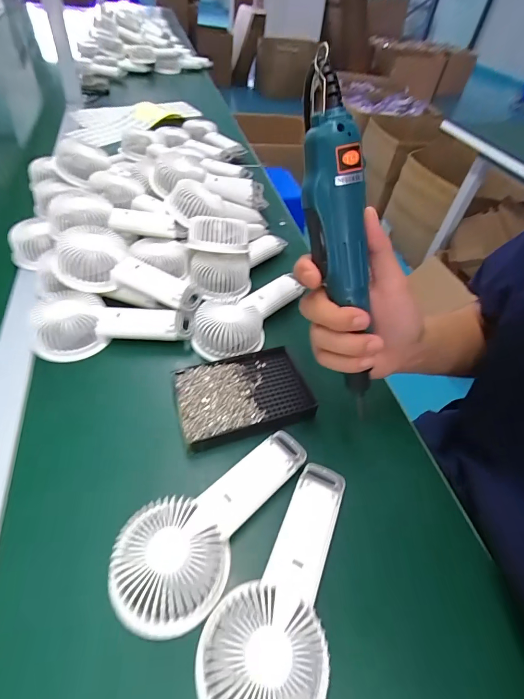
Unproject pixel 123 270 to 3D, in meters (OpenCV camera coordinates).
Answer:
(-0.166, -0.095, 0.431)

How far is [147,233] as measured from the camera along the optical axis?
19.75 inches

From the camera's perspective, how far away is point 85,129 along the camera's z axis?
812mm

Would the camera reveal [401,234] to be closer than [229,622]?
No

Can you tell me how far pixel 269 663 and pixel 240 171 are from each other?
73.5 cm

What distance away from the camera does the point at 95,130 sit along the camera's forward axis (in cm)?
83.7

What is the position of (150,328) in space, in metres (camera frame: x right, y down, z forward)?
(-0.129, -0.024, 0.417)

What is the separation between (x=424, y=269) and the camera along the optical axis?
138.2cm

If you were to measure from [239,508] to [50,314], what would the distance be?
29.4 cm

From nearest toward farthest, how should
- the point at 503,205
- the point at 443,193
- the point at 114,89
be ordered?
the point at 114,89
the point at 503,205
the point at 443,193

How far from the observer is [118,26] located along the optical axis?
1085mm

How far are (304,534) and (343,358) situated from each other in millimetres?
143

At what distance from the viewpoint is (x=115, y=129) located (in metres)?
0.841

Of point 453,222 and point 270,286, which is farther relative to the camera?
point 453,222

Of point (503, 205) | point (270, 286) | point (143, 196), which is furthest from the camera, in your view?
point (503, 205)

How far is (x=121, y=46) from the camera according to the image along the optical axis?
109.1 centimetres

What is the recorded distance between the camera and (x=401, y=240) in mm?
1823

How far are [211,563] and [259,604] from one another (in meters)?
0.043

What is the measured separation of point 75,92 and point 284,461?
1081 mm

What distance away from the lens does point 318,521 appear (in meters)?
0.292

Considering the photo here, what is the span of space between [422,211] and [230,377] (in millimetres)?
1787

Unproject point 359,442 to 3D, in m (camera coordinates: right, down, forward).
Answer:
(0.111, 0.106, 0.408)
